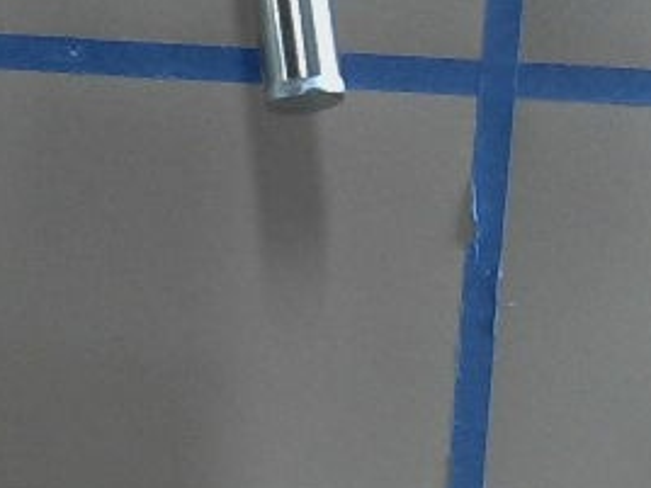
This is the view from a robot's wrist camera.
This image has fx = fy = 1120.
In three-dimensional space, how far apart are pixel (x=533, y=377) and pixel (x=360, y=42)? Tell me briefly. Around 10 cm.
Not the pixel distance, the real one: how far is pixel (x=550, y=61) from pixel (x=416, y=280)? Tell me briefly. 7 cm or so.
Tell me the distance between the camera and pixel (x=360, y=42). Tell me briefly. Close to 32 cm.
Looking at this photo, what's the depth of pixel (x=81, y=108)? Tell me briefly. 31 cm or so.
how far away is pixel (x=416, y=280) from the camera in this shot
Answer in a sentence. It's about 32 cm away.
